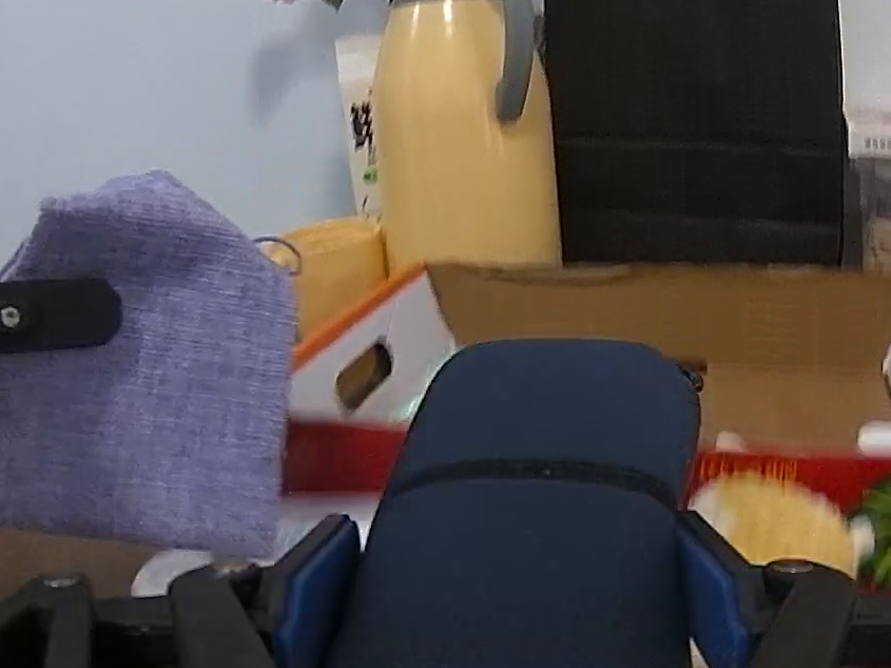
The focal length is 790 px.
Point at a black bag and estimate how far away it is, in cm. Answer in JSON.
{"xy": [695, 79], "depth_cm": 59.8}
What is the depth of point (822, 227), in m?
0.586
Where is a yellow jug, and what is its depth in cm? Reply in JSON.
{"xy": [466, 170], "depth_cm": 55.1}
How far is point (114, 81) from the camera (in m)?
1.023
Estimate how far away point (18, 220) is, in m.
1.252
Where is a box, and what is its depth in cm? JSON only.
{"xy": [806, 356], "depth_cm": 47.3}
